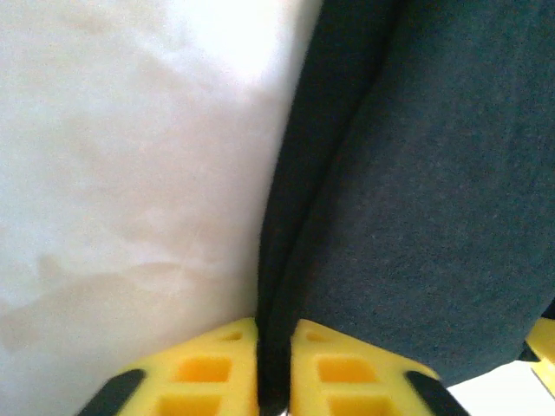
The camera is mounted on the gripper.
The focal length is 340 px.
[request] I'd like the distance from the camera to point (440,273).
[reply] It's about 0.129 metres away.
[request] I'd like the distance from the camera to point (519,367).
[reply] It's about 0.251 metres away.
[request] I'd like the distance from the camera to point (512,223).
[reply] It's about 0.149 metres away.
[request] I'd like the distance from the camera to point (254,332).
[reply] It's about 0.081 metres away.
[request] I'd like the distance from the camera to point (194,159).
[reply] It's about 0.071 metres away.
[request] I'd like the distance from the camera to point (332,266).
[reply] It's about 0.097 metres away.
